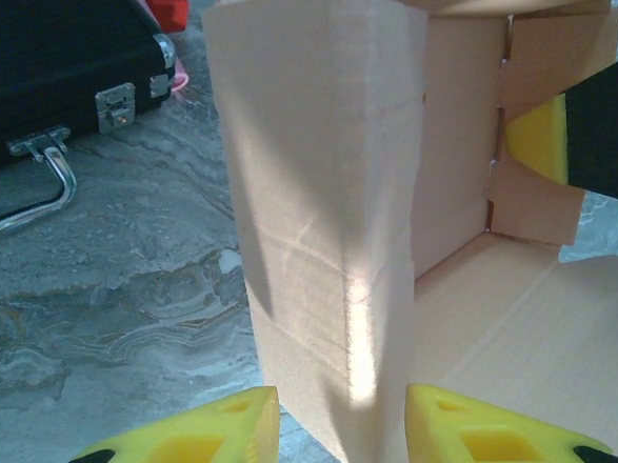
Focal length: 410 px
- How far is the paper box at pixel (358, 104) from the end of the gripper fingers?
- 6.5 cm
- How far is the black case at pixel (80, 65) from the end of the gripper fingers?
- 26.3 cm
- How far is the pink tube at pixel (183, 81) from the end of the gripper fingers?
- 32.6 cm
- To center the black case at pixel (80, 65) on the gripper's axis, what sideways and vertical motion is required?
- 15.7 cm left / 6.8 cm up
